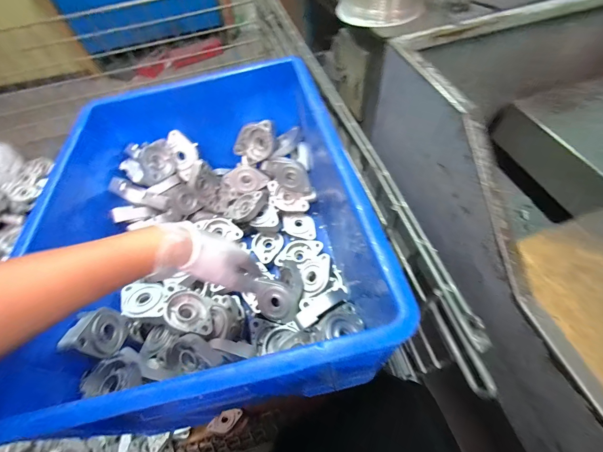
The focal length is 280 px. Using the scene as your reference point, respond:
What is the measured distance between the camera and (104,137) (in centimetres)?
52.9

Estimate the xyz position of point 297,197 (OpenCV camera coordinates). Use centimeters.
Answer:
(-1.0, -6.6, 64.6)

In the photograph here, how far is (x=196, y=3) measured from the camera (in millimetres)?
798

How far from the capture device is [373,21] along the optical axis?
1.034m

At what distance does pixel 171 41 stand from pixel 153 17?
7.4cm

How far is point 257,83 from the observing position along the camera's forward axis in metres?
0.596

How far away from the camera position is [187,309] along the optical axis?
448 millimetres

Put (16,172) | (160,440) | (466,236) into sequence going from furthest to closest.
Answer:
(16,172) → (160,440) → (466,236)

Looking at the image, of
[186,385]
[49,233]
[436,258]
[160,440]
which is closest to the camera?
[186,385]

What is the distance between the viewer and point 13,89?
2.830 ft

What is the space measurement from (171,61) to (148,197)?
2.179ft

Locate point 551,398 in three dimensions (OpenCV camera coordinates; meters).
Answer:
(0.227, 0.158, 0.256)

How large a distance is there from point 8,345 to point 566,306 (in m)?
0.520

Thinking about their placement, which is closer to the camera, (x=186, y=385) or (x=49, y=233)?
(x=186, y=385)

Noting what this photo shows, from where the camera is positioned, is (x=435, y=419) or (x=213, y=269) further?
(x=435, y=419)

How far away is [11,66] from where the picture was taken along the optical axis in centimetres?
81.3

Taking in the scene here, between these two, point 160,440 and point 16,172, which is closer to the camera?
point 160,440

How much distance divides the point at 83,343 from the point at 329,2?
1.875 metres

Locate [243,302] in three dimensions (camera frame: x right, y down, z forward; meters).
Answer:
(-0.112, 0.149, 0.545)

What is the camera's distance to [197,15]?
82.0 centimetres

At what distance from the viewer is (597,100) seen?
1.530 feet

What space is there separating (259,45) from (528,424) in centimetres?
110.2

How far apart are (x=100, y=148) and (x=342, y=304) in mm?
524
